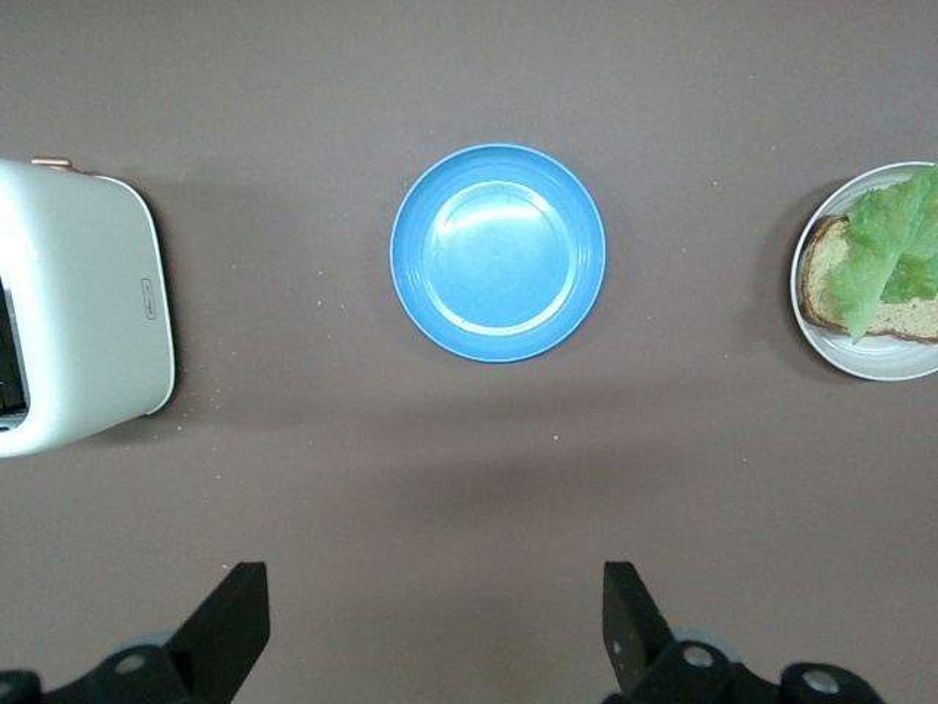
Would the white toaster mostly fit inside a crop of the image's right half?
=> no
Pushing the white toaster away from the lettuce leaf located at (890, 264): right or left, camera view?
=> left
Turning the photo upside down by spinning it 180 degrees, on which side would the lettuce leaf appear, right or left?
=> left
